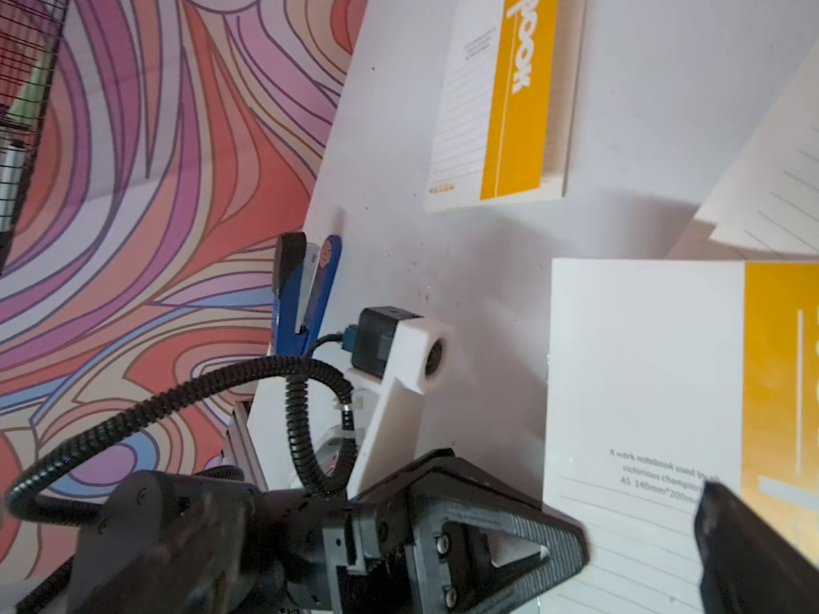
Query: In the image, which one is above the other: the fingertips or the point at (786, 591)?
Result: In the image, the fingertips are above the point at (786, 591).
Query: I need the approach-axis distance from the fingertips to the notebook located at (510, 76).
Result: Looks like 0.276 m.
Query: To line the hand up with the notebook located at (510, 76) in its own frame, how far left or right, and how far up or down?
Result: Go 0.021 m right and 0.041 m up.
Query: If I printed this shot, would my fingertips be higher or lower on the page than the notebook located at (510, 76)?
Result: The fingertips are lower in the shot.
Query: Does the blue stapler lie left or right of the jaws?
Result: Left!
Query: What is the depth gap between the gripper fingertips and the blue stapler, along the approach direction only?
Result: 0.374 m ahead.
